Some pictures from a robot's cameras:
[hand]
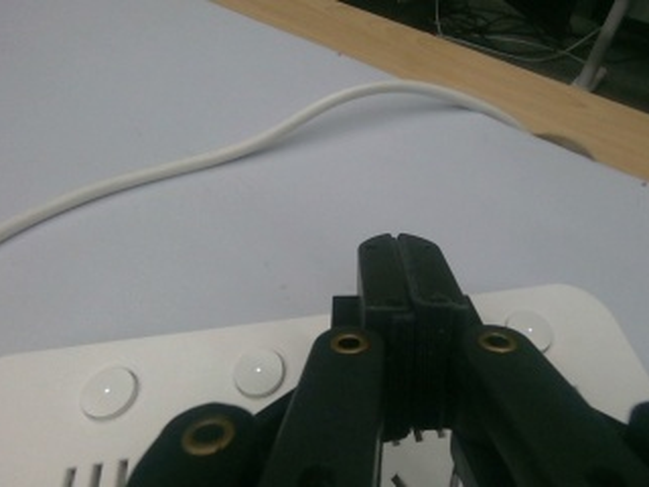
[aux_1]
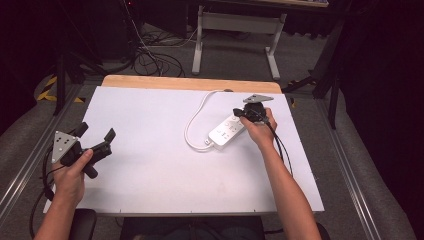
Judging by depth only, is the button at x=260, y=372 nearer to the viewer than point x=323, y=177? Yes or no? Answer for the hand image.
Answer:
Yes
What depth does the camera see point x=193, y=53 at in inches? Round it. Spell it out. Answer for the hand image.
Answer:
Eleven inches
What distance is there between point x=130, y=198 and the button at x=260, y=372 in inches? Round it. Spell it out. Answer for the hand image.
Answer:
Five inches
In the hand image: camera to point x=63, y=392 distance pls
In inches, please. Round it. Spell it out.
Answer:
Five inches
